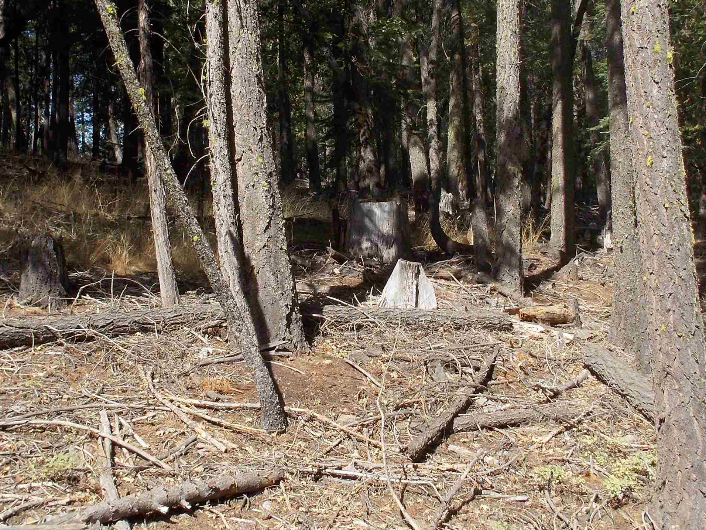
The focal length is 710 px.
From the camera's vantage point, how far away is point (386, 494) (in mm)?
5130

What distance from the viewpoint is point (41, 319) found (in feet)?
22.1

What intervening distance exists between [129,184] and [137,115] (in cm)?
940

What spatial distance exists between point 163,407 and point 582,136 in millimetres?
22093

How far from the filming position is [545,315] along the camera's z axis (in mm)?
8835

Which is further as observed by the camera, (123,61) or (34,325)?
(34,325)

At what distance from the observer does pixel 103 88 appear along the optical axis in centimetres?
2301

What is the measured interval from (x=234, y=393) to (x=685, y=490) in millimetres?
3442

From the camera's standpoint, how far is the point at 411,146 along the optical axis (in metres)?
16.7

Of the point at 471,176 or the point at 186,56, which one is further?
the point at 471,176

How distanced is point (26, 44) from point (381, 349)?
25.7 m

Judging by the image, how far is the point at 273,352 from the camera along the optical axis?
666 centimetres

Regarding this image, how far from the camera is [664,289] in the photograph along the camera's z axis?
15.2 feet

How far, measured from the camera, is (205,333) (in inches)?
281

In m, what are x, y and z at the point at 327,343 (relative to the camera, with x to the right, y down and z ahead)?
(-0.26, 0.76, 7.08)

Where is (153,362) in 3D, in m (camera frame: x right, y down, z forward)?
(-1.81, 0.87, 6.47)

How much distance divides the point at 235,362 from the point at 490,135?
905 inches

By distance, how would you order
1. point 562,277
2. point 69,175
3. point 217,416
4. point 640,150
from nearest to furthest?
point 640,150 < point 217,416 < point 562,277 < point 69,175

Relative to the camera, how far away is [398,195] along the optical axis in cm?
1366

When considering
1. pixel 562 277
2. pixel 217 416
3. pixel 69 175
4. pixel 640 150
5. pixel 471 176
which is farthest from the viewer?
pixel 471 176

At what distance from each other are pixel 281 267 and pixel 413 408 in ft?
5.70

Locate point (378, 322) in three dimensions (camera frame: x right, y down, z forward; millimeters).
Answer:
(271, 612, 7747)

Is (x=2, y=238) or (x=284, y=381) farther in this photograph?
(x=2, y=238)
